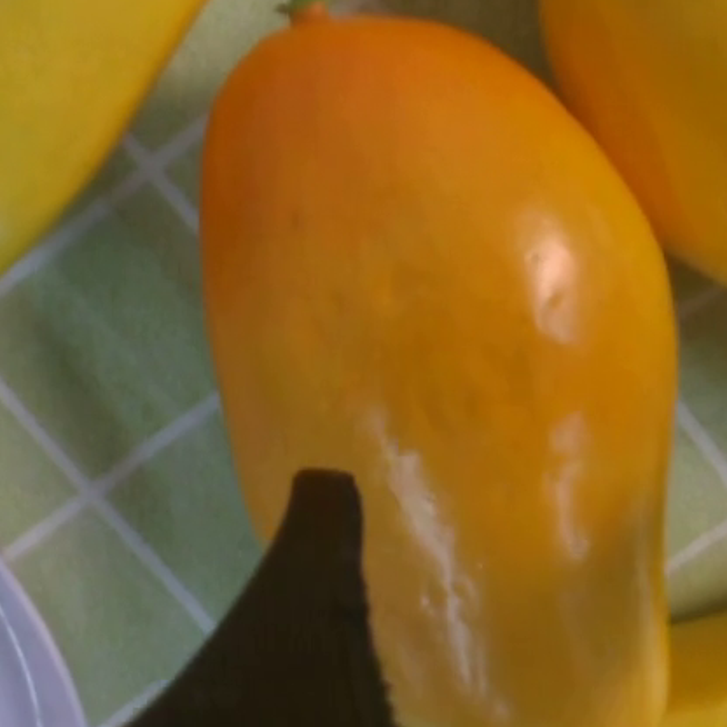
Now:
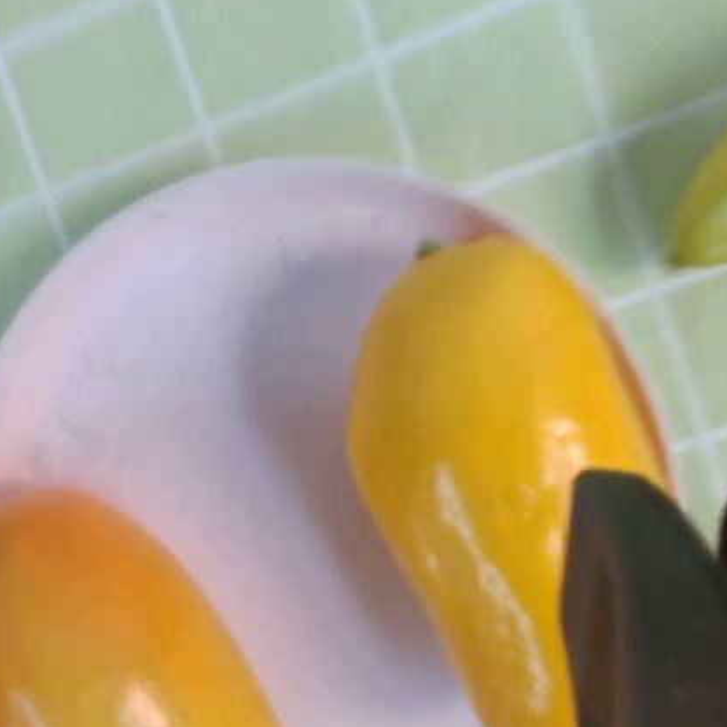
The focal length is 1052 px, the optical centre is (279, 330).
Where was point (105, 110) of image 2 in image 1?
out of view
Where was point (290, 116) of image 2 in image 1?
out of view
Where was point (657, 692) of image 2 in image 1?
on the gripper
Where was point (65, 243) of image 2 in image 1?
out of view
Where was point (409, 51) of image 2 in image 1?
out of view
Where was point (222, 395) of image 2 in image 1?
out of view
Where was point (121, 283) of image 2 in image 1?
out of view
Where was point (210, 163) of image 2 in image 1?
out of view
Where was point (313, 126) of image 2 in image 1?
out of view
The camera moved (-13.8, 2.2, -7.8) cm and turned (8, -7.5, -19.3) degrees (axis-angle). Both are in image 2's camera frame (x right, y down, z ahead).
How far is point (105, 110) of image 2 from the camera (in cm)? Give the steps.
Same point in image 1: out of view, so can't triangulate
Depth by eye ≈ 28.9 cm
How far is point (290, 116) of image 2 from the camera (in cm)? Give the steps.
Same point in image 1: out of view, so can't triangulate
Depth by eye ≈ 28.0 cm
